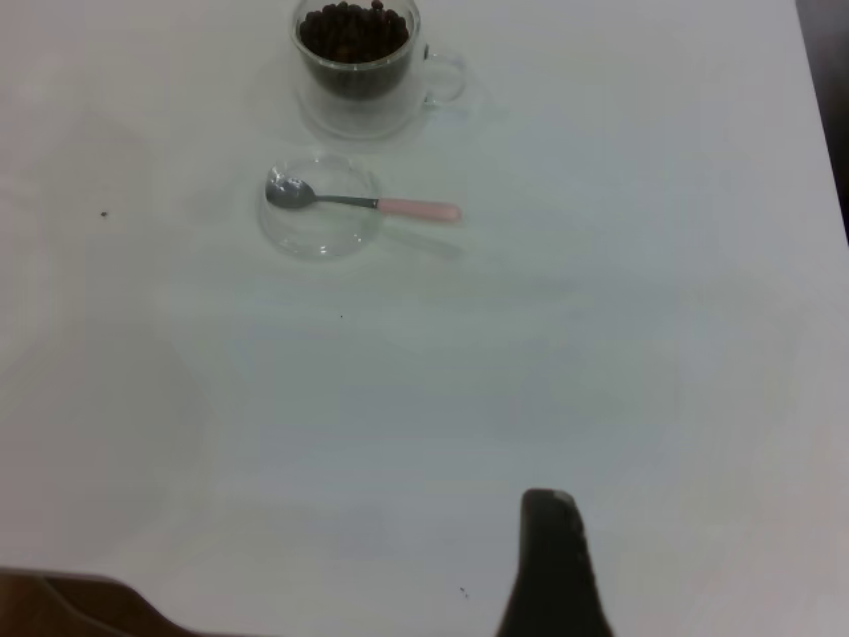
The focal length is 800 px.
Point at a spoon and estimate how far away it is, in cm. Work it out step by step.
Pixel: (289, 193)
Edge pixels: (265, 185), (439, 221)
Apparent size = √((439 − 265)² + (221 − 185)²) = 178 px
Actual size ≈ 12.4 cm
Depth = focal length × actual size ÷ apparent size = 800 × 12.4 ÷ 178 = 55.7 cm
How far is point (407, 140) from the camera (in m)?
0.592
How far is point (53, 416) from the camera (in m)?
0.488
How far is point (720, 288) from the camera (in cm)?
53.2
